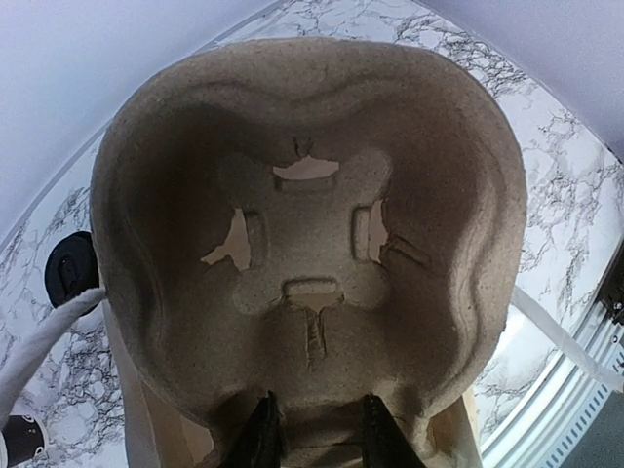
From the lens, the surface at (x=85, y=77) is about 15.3 inches away.
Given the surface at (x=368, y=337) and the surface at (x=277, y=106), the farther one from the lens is the surface at (x=368, y=337).
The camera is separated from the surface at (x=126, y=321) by 2.8 inches.
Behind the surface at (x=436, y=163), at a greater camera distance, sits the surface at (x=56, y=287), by 7.0 inches.
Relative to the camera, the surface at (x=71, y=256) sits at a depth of 10.4 inches.
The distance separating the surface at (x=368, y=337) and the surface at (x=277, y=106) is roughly 3.0 inches.
